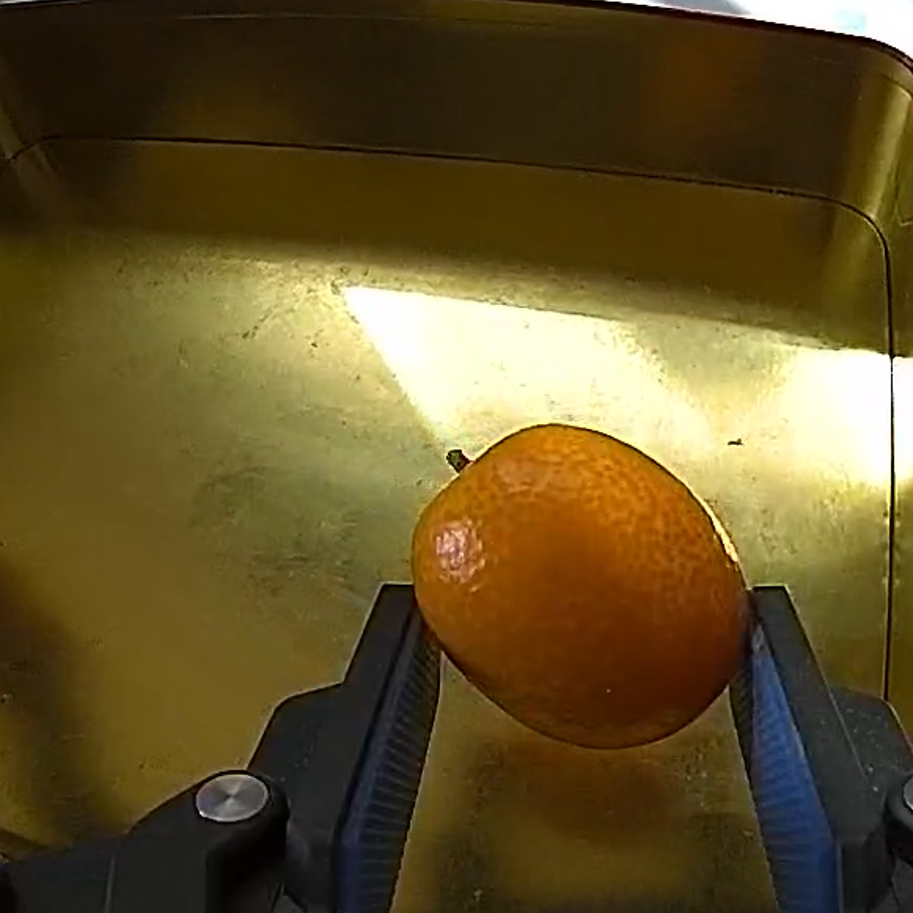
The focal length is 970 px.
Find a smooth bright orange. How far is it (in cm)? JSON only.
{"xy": [574, 579], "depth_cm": 10.3}
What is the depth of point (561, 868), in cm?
14.1
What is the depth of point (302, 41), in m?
0.20
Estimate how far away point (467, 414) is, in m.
0.19
